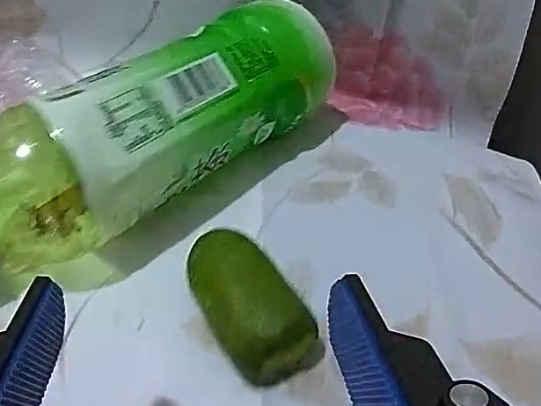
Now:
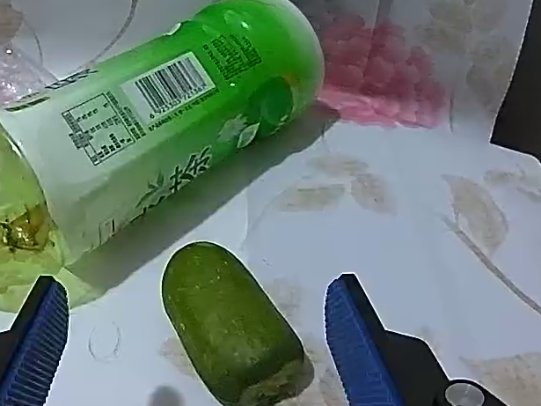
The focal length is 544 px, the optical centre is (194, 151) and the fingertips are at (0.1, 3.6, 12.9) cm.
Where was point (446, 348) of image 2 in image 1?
[445, 334]
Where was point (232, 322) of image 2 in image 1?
[253, 298]
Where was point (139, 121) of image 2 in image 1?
[168, 114]
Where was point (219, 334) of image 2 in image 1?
[243, 308]
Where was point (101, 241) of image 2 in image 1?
[128, 225]
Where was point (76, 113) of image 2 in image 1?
[112, 104]
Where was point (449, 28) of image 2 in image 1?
[452, 39]
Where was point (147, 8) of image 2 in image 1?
[168, 10]
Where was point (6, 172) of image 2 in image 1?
[37, 159]
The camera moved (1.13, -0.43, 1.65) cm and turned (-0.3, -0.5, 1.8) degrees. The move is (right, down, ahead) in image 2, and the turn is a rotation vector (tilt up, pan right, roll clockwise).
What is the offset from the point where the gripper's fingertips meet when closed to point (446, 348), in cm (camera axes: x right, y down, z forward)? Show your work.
Same point in image 1: (445, 334)
Lens distortion: too large to triangulate
Depth ≈ 16.4 cm
Right of the camera ≈ 8.7 cm
Down from the camera ≈ 6.8 cm
Offset = (right, down, depth) − fingertips = (8.7, 6.8, 16.4) − (0.1, 3.6, 12.9) = (8.6, 3.2, 3.5) cm
Between the fingers? no
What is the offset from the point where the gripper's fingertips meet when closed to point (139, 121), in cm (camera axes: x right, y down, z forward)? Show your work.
Same point in image 1: (168, 114)
Lens distortion: small
With the camera's turn undone = (168, 114) rotated by (0.3, 0.5, -1.8) degrees = (172, 112)
Shift in x = 172 − 139 = 33 px
Pixels from centre = 172 − 194 = -22 px
Depth = (focal length × move right − pixels from centre × move ahead) ÷ shift = (544 × 1.13 − (-22) × 1.65) ÷ 33 = (614.72 − (-36.3)) ÷ 33 = 651.02 ÷ 33 = 19.7 cm
Right of the camera = (x − centre x) × depth ÷ focal length = (139 − 194) × 19.7 ÷ 544 = -2.0 cm
Down from the camera = (y − centre y) × depth ÷ focal length = (121 − 151) × 19.7 ÷ 544 = -1.1 cm
Offset = (right, down, depth) − fingertips = (-2.0, -1.1, 19.7) − (0.1, 3.6, 12.9) = (-2.1, -4.7, 6.8) cm
Between the fingers? no
